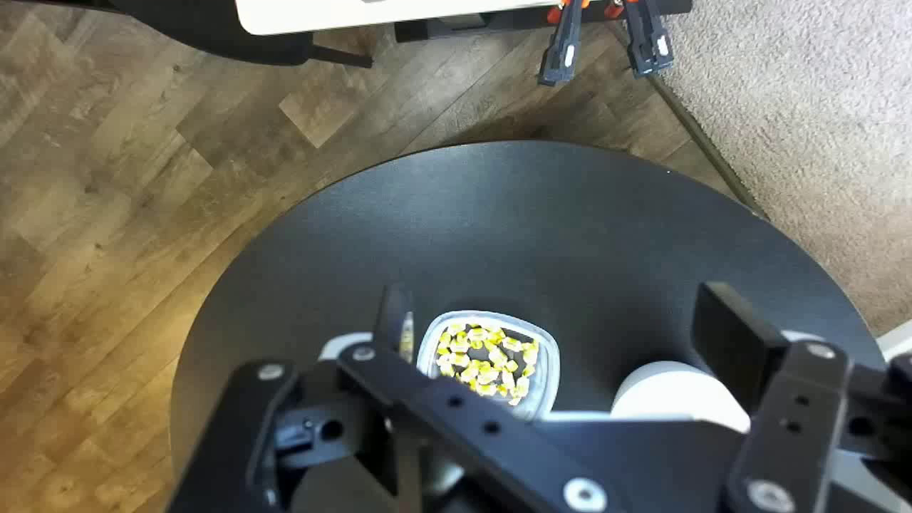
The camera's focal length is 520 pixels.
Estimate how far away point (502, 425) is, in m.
0.086
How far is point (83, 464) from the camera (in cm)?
207.5
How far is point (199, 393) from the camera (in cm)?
80.0
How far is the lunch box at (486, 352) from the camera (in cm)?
69.3
